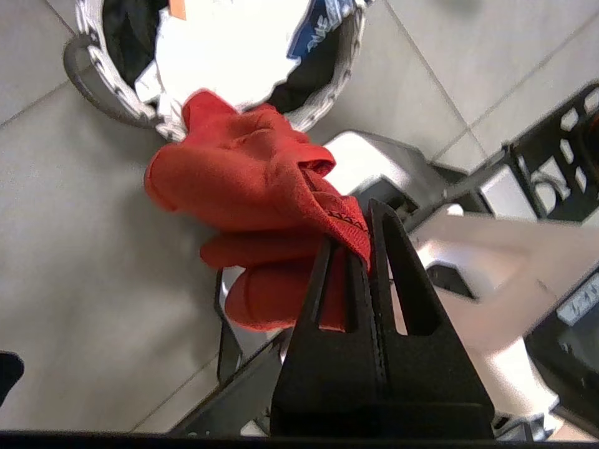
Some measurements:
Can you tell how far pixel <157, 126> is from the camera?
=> 21.5 inches
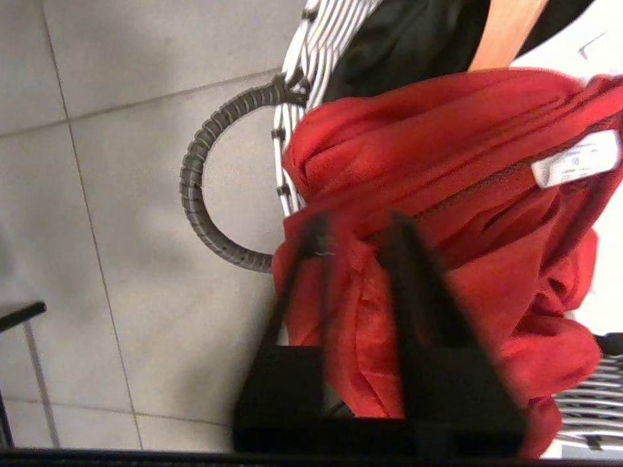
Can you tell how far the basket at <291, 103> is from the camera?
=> 11.4 inches
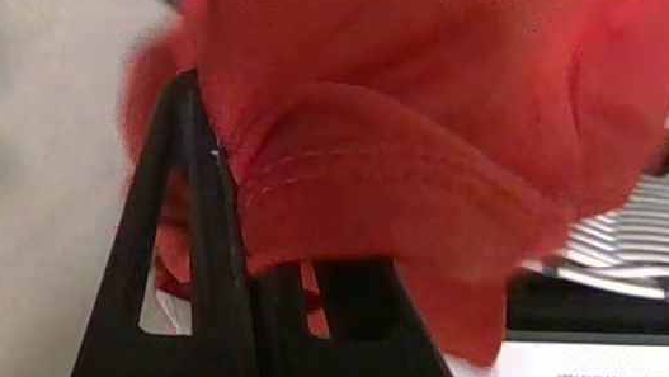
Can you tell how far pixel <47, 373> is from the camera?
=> 32.5 inches
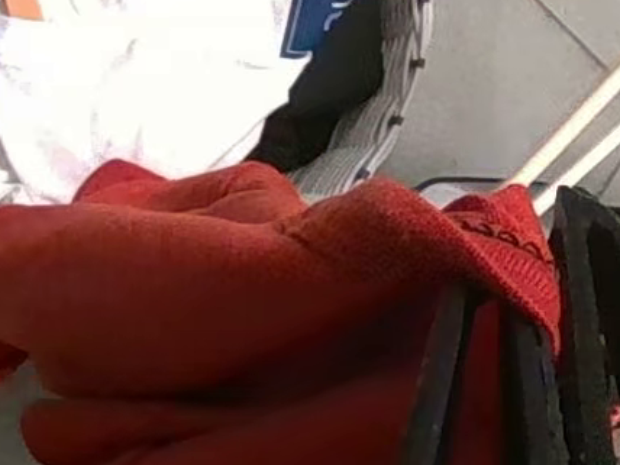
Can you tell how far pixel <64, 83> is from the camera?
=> 22.8 inches
